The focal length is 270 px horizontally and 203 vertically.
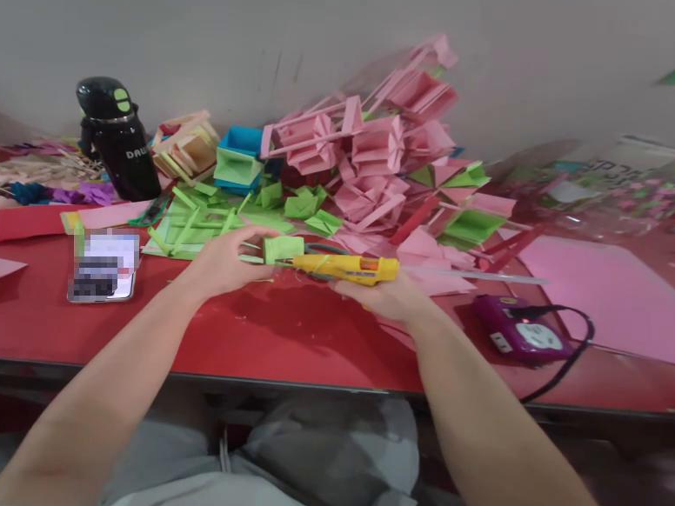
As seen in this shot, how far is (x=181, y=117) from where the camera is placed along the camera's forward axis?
18.43 inches

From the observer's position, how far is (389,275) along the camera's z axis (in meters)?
0.310

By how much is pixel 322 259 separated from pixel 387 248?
232mm

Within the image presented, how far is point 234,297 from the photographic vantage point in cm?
34.2

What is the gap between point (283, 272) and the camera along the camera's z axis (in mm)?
408

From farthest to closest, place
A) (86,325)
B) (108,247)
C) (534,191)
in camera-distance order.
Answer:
(534,191), (108,247), (86,325)

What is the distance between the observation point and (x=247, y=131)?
0.476 meters

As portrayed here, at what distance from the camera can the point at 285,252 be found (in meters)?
0.345

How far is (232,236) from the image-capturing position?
0.287m

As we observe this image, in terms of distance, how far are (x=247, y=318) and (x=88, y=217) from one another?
0.359 metres

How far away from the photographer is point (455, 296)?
0.483 meters

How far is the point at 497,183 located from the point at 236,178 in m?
0.628

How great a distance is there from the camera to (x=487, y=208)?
0.505m

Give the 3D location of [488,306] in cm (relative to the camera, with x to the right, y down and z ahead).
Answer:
(17.9, 9.3, 45.3)

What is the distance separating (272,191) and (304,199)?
0.062 m

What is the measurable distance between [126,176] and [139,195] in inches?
2.23

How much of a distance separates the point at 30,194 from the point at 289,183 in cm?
50.6

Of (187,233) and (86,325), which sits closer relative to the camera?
(86,325)

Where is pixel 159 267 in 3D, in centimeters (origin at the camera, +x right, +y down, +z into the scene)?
(-24.7, 2.6, 33.6)

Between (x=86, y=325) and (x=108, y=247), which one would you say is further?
(x=108, y=247)

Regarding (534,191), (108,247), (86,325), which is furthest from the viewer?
(534,191)

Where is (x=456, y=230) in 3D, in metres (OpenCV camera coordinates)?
(0.164, -0.043, 0.517)
